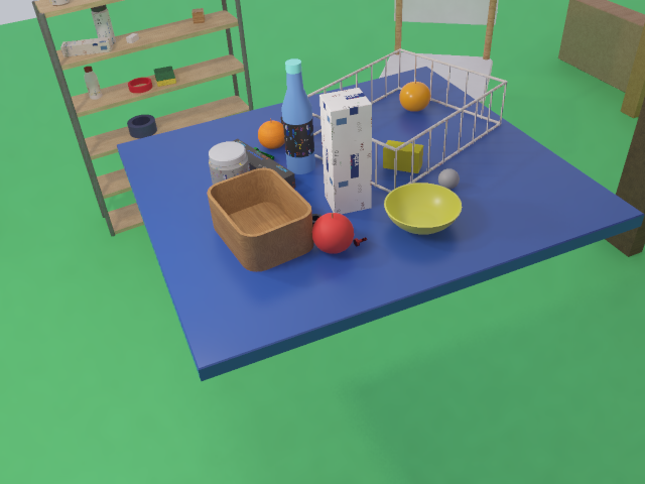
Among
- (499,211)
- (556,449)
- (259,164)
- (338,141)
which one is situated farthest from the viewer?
(556,449)

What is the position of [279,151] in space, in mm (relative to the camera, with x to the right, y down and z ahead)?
(-94, -198, 1386)

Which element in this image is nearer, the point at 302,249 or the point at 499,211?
the point at 302,249

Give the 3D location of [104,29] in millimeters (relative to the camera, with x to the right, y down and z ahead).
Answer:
(-793, -772, 2262)

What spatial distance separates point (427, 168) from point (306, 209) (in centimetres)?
31.3

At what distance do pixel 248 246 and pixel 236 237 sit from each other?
0.103 ft

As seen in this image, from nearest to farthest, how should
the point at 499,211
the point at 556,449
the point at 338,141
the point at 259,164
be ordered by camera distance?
the point at 338,141 → the point at 499,211 → the point at 259,164 → the point at 556,449

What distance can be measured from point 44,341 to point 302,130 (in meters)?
1.465

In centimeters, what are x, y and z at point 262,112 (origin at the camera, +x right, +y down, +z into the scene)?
(-14.6, -31.5, 153.3)

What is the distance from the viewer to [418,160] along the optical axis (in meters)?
1.272

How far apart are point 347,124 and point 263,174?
20.4cm

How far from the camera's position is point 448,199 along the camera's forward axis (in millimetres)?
1170

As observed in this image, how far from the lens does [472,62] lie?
2734 mm

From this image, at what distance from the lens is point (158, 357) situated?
83.73 inches

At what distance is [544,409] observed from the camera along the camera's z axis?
191.3 cm

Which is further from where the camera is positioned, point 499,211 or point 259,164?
point 259,164

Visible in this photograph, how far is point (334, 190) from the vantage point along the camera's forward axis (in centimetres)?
115.8

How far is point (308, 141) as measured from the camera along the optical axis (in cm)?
127.2

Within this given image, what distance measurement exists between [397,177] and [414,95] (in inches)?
10.56

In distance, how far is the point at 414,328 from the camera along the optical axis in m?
2.185

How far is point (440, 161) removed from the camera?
1.310 meters

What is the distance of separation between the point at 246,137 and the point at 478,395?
3.577ft
